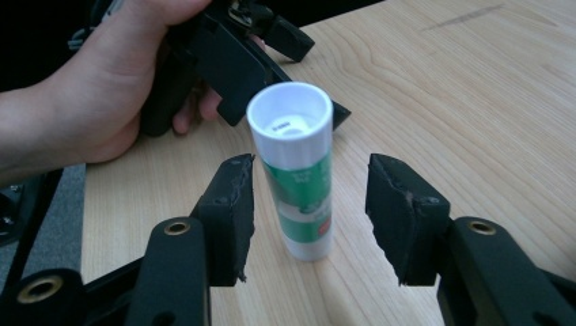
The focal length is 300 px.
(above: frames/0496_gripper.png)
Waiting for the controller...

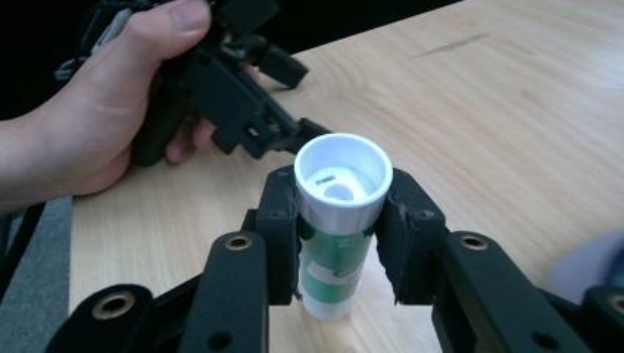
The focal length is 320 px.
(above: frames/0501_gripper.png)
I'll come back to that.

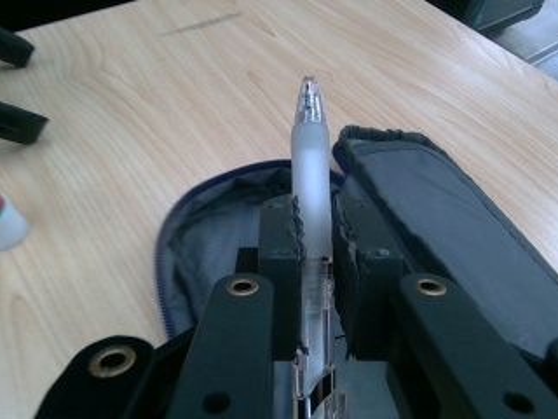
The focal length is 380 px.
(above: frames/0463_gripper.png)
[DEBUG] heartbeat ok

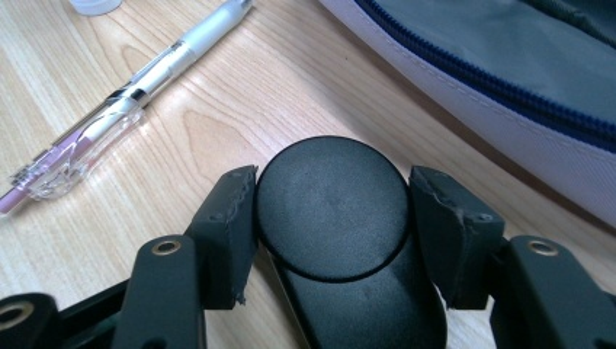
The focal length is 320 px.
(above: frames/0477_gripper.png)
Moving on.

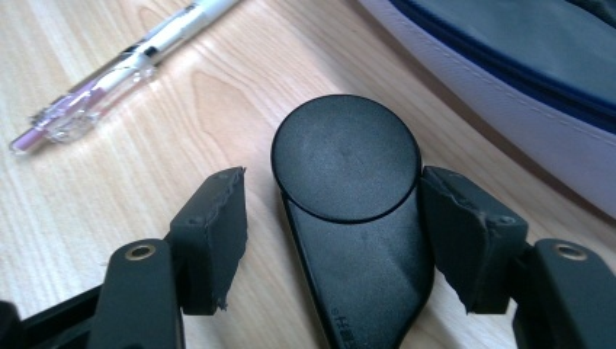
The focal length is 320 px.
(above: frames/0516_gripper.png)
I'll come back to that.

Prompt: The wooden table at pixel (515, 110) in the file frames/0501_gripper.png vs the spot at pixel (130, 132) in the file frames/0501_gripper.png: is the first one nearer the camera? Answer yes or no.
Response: no

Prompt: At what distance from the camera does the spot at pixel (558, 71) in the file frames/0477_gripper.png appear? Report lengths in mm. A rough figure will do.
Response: That's 132 mm.

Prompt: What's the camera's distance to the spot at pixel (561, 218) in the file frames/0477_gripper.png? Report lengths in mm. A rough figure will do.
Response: 110 mm or so.

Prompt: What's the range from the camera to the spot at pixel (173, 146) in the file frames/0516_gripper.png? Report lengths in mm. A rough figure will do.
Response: The spot at pixel (173, 146) in the file frames/0516_gripper.png sits about 124 mm away.

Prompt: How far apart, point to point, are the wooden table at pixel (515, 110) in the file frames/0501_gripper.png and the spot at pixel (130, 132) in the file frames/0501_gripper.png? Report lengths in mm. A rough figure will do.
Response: Just about 273 mm.

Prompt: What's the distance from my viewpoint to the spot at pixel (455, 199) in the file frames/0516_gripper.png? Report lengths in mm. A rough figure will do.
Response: Its depth is about 75 mm.

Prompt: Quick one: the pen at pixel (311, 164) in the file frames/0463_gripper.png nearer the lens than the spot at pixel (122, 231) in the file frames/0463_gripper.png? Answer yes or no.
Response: yes

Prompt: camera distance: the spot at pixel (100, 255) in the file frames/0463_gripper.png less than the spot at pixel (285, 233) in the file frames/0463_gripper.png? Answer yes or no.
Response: no

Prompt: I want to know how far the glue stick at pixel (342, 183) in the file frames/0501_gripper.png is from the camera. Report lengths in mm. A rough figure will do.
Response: The depth is 96 mm.

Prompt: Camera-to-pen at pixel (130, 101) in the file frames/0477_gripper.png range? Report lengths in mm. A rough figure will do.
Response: It's 128 mm away.

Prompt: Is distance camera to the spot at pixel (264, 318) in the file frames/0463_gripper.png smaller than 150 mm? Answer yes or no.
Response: yes

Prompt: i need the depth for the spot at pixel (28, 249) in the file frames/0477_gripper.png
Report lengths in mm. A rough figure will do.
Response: Approximately 107 mm.

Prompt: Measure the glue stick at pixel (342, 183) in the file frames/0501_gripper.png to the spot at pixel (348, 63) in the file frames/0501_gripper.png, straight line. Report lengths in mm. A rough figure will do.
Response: It comes to 240 mm.

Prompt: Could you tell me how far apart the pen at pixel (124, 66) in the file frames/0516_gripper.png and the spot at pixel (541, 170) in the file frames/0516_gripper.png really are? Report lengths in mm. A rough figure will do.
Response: ~171 mm

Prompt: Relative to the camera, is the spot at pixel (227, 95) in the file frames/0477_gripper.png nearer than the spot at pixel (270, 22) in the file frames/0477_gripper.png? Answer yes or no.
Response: yes

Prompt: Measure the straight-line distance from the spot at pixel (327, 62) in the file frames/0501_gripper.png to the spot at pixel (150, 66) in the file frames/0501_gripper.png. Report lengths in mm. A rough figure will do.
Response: Roughly 187 mm in a straight line.

